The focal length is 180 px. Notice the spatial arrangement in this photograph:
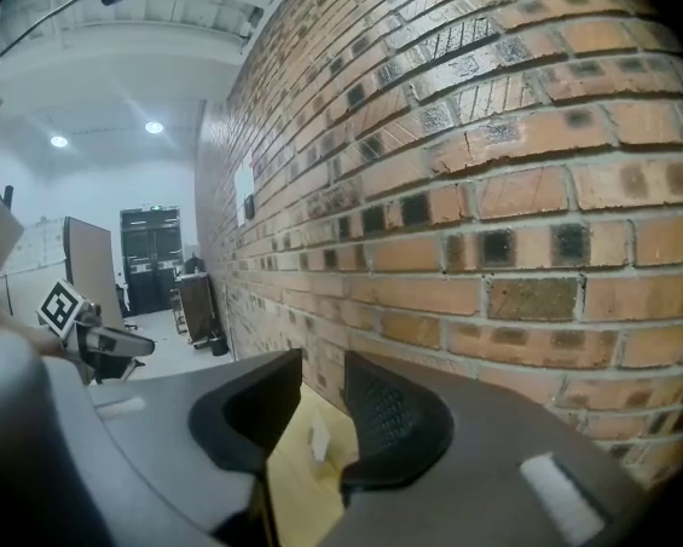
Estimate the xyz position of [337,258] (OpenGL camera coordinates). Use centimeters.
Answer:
(-0.7, 3.2, -38.0)

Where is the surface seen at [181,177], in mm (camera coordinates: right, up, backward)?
(-4628, 2780, -3756)

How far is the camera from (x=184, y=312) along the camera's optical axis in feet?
6.417

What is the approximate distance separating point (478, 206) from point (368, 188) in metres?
0.174

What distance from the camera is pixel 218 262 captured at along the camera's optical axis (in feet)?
5.225

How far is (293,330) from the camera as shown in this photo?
1.944ft

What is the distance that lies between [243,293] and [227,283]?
1.662 feet

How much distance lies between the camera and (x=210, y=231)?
174.5 centimetres

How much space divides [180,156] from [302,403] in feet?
21.749

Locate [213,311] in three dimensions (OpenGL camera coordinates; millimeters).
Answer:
(-1881, -592, -2309)

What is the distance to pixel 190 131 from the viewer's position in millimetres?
3419

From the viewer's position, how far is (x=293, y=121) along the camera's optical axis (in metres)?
0.399

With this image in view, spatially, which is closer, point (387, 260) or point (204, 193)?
point (387, 260)

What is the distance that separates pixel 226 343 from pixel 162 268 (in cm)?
405.8

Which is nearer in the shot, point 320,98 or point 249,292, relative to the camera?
point 320,98

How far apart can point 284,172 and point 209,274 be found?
8.633 feet

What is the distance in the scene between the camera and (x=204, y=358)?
1.954m

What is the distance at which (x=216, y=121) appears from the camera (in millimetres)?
1191

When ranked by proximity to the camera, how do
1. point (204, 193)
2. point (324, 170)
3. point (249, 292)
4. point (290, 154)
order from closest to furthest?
point (324, 170) → point (290, 154) → point (249, 292) → point (204, 193)

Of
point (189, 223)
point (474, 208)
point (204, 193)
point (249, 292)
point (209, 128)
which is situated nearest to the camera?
point (474, 208)

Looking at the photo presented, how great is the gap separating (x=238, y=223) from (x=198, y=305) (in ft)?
6.790

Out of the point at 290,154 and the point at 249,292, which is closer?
the point at 290,154

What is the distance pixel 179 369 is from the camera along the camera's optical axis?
1644 millimetres
